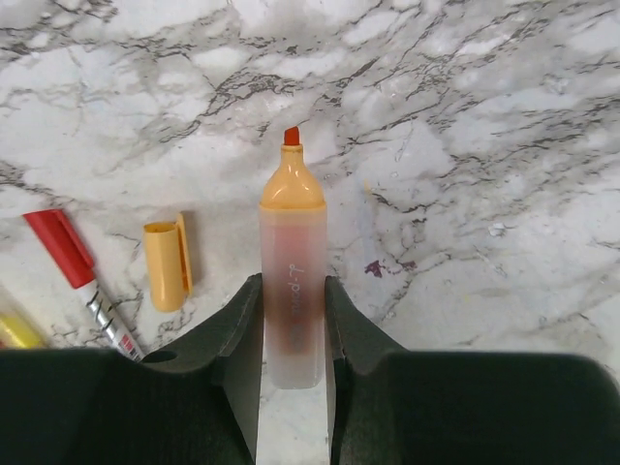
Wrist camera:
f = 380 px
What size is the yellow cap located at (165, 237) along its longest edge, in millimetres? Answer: about 41 millimetres
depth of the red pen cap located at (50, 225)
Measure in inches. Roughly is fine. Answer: about 7 inches
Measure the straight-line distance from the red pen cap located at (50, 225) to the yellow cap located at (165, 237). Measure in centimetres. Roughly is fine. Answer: about 6 centimetres
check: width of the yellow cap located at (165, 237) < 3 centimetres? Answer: yes
